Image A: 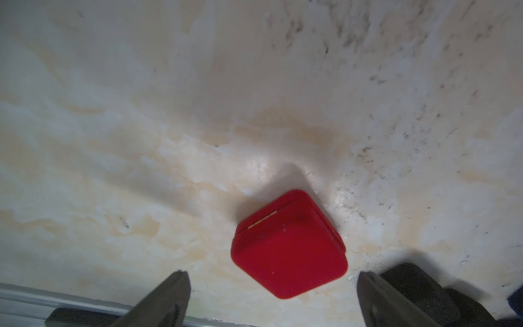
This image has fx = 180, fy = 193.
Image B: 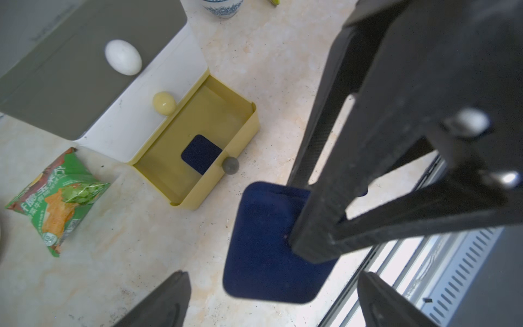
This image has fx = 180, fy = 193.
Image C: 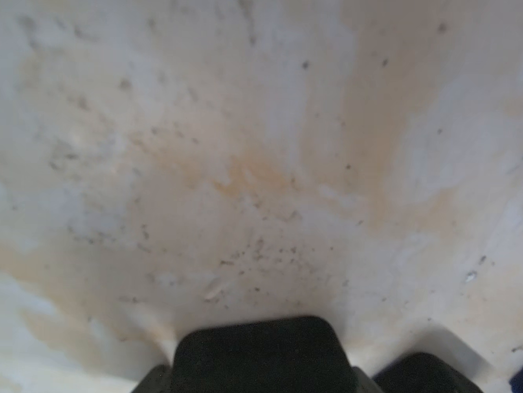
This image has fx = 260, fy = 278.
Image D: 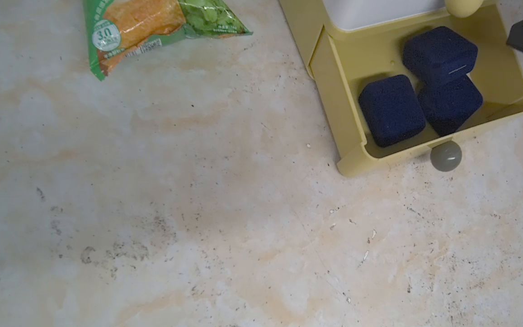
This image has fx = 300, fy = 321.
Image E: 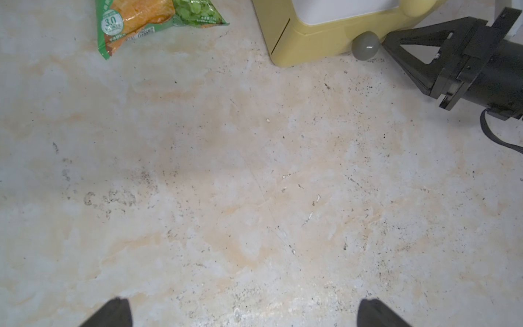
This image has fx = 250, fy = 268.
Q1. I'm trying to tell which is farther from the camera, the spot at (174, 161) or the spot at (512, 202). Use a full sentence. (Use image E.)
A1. For the spot at (174, 161) versus the spot at (512, 202), the deeper object is the spot at (512, 202).

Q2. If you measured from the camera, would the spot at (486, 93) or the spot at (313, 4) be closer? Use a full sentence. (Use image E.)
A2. Between the spot at (486, 93) and the spot at (313, 4), the lens is nearest to the spot at (313, 4).

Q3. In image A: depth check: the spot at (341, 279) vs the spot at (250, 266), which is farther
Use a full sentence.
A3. Between the spot at (341, 279) and the spot at (250, 266), the more distant from the lens is the spot at (341, 279).

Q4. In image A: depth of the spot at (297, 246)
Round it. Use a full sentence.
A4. The spot at (297, 246) is at a depth of 10cm.

